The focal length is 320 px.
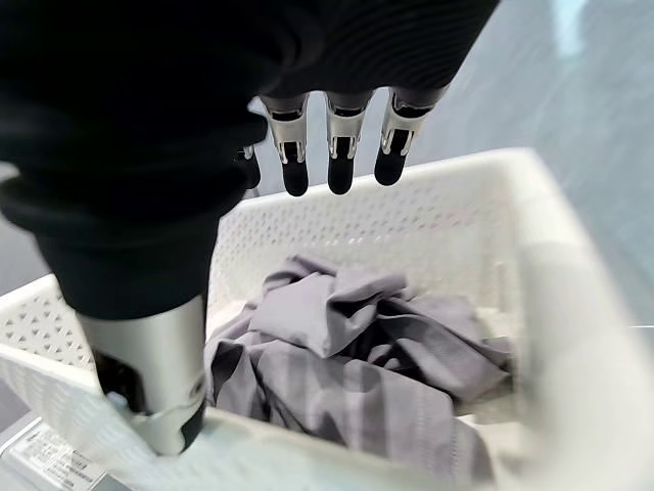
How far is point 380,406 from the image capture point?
16.3cm

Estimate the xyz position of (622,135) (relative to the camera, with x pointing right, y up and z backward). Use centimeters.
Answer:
(39.1, 15.5, -39.8)

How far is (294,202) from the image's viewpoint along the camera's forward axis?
325mm

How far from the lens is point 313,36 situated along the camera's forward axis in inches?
2.63

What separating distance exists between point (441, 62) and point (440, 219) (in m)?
0.204

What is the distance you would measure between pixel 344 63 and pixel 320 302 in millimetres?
152

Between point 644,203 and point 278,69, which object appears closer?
point 278,69

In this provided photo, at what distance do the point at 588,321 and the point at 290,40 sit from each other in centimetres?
12.6

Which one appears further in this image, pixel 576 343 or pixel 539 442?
pixel 539 442

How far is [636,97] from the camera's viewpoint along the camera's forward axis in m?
0.382

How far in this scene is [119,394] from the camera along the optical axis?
77mm

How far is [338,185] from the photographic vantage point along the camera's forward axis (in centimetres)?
18.0

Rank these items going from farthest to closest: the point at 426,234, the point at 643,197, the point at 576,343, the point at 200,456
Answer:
the point at 643,197, the point at 426,234, the point at 200,456, the point at 576,343

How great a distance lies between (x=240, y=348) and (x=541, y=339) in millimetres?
160

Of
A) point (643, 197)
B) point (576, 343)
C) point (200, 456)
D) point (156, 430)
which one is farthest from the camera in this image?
point (643, 197)

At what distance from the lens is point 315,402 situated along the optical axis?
172mm

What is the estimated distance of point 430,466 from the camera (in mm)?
146

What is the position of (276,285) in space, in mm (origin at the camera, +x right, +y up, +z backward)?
(-31, -24, -294)

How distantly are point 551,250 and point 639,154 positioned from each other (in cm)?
41.7

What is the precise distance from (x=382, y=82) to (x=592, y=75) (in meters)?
0.476

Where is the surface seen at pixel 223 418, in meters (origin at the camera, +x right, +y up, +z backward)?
(-0.030, -0.056, -0.114)

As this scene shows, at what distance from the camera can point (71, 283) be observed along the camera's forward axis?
0.200ft

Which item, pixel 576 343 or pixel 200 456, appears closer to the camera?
pixel 576 343
